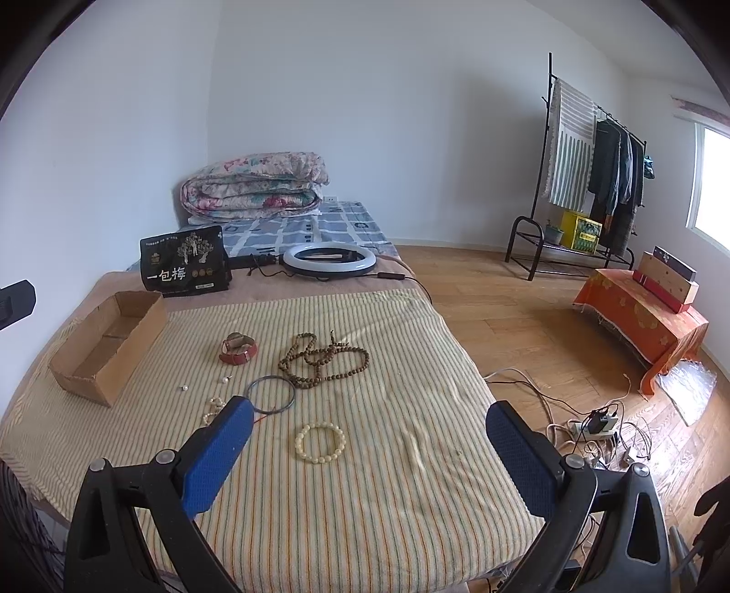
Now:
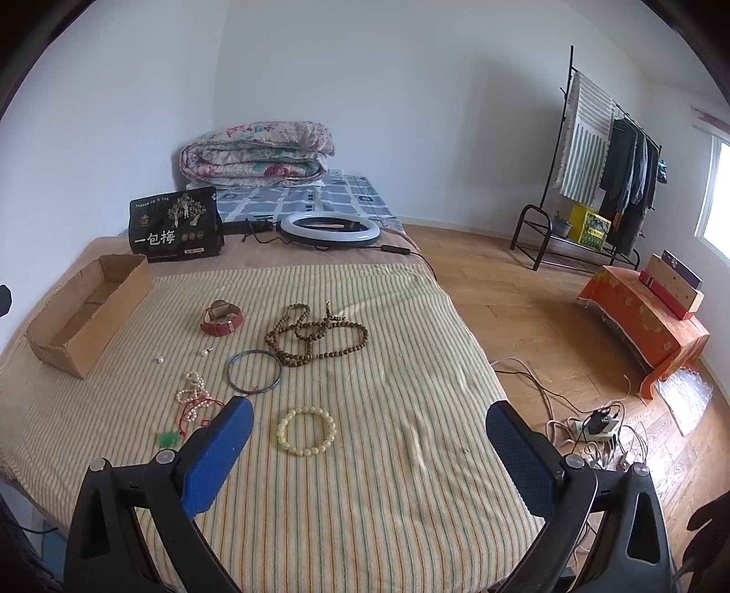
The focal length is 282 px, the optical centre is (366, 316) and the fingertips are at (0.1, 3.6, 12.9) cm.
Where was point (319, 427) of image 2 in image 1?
[330, 438]
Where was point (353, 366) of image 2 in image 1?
[357, 385]
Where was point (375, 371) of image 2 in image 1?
[377, 388]
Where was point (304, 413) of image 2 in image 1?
[317, 428]
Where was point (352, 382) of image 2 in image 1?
[357, 399]
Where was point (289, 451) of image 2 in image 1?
[305, 460]
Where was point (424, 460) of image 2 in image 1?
[423, 462]
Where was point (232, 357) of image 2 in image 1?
[250, 383]
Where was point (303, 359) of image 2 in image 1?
[313, 381]
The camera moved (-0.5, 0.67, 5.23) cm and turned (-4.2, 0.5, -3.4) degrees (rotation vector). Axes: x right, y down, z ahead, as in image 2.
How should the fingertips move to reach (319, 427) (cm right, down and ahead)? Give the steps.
Same point in image 1: (330, 438)
Lens distortion: too large to triangulate
Depth by eye ≈ 27.6 cm
Right of the camera ≈ -5.0 cm
Down from the camera ≈ 11.6 cm
Offset = (right, down, depth) - fingertips = (-5.0, 11.6, 27.6) - (0.1, 3.6, 12.9) = (-5.1, 8.0, 14.7) cm
Between the fingers? no
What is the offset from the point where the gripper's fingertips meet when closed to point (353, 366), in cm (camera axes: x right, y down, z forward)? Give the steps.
Same point in image 1: (357, 385)
Lens distortion: small
Without the rotation = (357, 385) rotated by (4.2, -0.5, 3.4) degrees = (351, 363)
Disparity in y = 363 - 366 = -3 px, too small to triangulate
Depth by eye ≈ 35.1 cm
Right of the camera = (x - centre x) * depth / focal length = (353 - 366) * 35.1 / 282 = -1.6 cm
Down from the camera = (y - centre y) * depth / focal length = (366 - 316) * 35.1 / 282 = 6.2 cm
Offset = (right, down, depth) - fingertips = (-1.6, 6.2, 35.1) - (0.1, 3.6, 12.9) = (-1.7, 2.6, 22.2) cm
Between the fingers? no
